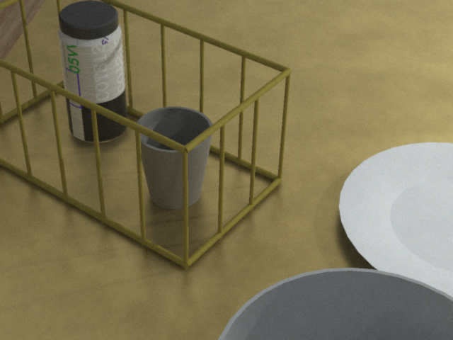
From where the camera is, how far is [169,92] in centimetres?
96.3

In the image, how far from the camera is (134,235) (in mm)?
758

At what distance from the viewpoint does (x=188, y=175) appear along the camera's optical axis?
768 millimetres

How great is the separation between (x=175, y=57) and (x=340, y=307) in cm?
51.7

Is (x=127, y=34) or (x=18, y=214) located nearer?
(x=18, y=214)

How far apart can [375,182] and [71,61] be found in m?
0.332

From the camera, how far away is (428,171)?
0.842 metres

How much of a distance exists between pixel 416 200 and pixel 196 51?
37.4 cm

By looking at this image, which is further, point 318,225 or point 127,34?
point 127,34

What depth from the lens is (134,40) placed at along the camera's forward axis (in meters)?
1.058

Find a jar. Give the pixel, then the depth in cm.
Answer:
[93,66], 81.4 cm

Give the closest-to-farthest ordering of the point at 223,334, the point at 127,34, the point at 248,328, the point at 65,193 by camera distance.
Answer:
the point at 223,334, the point at 248,328, the point at 65,193, the point at 127,34

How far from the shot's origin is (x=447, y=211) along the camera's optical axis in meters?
0.798

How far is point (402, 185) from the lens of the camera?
826 mm

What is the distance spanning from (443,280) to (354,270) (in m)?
0.173

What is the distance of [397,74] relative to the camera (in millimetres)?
1008

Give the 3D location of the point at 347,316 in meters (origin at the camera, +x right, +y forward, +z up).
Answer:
(0.091, 0.605, -0.110)

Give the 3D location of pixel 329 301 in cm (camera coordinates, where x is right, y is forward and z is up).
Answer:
(7.6, 59.4, -9.7)
